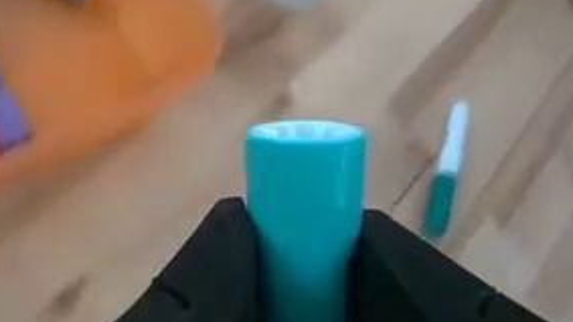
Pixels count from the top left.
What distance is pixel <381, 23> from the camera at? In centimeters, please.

39.6

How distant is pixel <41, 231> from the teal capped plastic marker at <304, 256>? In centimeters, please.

22.0

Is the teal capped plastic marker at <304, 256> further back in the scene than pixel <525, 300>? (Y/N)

N

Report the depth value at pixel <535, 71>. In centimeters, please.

43.8

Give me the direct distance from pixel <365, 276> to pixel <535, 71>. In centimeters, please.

38.7

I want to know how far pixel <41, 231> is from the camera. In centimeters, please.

28.2

